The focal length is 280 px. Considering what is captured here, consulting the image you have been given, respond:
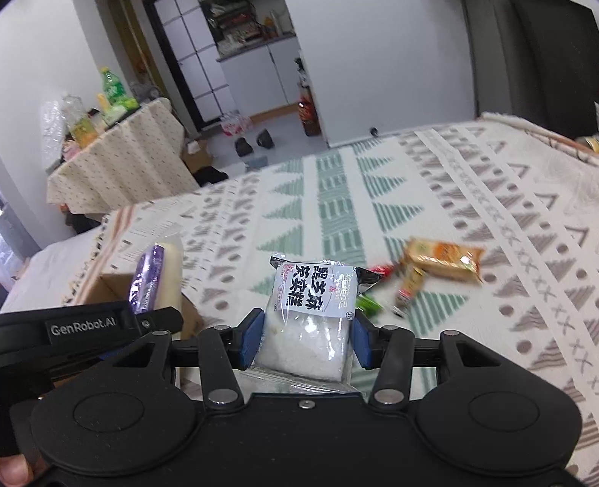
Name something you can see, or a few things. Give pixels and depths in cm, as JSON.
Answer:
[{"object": "purple packet", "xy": [147, 281], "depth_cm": 17.8}, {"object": "white rice-cake packet", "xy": [310, 311], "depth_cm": 12.8}, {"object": "box", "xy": [109, 289], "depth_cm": 34.7}]

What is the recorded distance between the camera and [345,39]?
1135 mm

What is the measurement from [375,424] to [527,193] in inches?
17.37

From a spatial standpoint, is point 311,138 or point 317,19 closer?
point 317,19

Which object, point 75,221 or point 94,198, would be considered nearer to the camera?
point 94,198

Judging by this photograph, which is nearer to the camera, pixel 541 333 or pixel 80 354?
pixel 80 354

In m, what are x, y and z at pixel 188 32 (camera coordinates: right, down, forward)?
(-1.236, -2.320, 2.301)

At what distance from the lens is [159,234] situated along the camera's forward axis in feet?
1.939

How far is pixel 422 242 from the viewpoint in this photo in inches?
12.04

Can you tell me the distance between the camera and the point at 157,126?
2.728ft

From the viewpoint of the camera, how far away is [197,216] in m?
0.589

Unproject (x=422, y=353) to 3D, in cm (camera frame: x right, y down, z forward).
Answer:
(4.0, 3.6, 8.2)

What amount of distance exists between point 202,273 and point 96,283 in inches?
6.74

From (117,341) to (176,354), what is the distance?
4.3 centimetres

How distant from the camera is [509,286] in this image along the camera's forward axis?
24.4 centimetres

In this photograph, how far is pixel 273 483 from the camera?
3.4cm

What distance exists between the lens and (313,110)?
1.768 metres

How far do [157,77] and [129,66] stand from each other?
40.2cm
